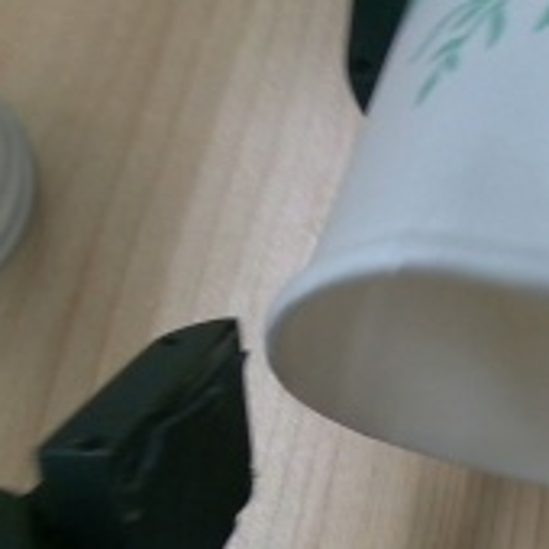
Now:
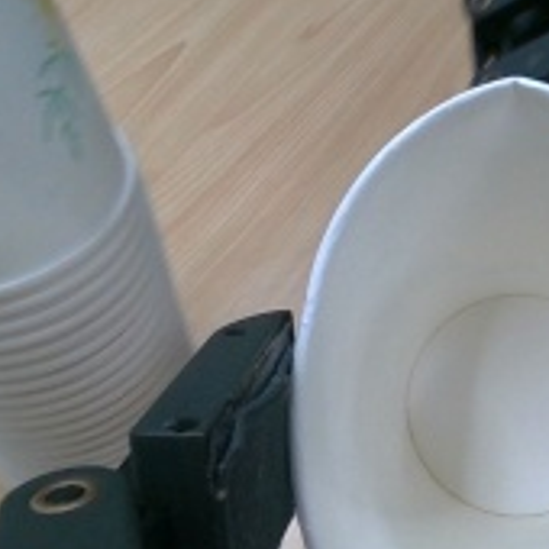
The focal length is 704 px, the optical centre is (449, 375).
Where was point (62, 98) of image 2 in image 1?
out of view
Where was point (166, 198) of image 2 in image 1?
out of view
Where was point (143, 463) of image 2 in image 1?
on the gripper
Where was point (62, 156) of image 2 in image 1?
out of view
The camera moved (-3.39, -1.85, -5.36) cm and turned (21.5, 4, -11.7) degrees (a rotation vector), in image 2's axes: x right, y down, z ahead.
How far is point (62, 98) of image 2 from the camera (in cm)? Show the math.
Match in image 1: out of view, so can't triangulate
Depth by eye: about 13.9 cm
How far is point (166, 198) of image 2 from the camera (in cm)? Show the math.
Match in image 1: out of view, so can't triangulate
Depth by eye: about 30.4 cm
